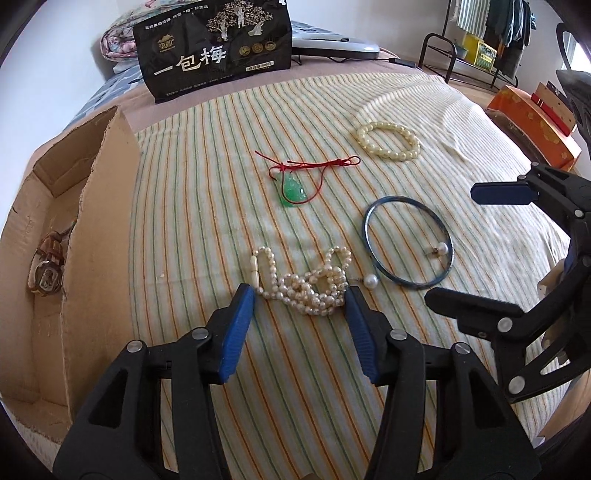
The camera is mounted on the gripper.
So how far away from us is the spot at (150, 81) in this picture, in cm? Approximately 22.9 centimetres.
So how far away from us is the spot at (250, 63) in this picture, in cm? Approximately 27.6 centimetres.
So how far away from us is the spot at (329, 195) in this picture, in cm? Approximately 15.7 centimetres.
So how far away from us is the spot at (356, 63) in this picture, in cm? Approximately 33.0 centimetres.
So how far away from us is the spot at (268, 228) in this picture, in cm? Approximately 14.2 centimetres.
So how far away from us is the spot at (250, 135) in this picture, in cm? Approximately 19.3 centimetres.
